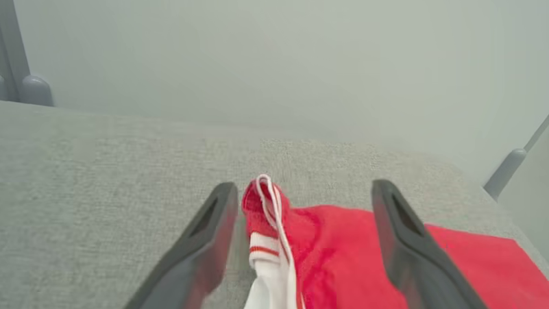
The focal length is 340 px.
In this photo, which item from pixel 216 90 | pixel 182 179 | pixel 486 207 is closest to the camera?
pixel 182 179

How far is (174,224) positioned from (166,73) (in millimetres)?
417

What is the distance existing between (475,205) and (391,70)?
1.102 ft

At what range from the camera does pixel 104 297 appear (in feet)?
0.547

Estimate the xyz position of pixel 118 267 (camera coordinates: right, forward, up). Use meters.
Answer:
(-0.083, 0.182, -0.061)

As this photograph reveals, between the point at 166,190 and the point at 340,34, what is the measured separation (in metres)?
0.420

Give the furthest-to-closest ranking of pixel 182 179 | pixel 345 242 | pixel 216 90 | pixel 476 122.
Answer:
1. pixel 476 122
2. pixel 216 90
3. pixel 182 179
4. pixel 345 242

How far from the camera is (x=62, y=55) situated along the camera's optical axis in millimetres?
546

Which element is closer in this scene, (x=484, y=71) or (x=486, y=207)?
(x=486, y=207)

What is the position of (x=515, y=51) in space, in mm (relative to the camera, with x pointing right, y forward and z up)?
(427, 576, 183)

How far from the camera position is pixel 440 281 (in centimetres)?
6.8

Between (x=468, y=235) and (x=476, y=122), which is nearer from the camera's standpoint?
(x=468, y=235)

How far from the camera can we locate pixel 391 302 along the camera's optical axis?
0.547 ft

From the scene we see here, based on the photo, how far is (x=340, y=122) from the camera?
2.116 ft

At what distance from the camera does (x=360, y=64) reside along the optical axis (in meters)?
0.578

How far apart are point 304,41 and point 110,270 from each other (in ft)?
1.522

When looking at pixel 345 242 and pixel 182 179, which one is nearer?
pixel 345 242

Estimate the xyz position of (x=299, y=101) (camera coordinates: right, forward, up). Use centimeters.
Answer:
(4.6, 61.3, 9.5)

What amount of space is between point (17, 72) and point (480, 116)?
83.4cm

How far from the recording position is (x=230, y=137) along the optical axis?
31.6 cm

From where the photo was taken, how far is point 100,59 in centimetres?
55.4

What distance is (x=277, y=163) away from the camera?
0.294 meters

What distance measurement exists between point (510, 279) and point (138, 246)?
23.7 centimetres
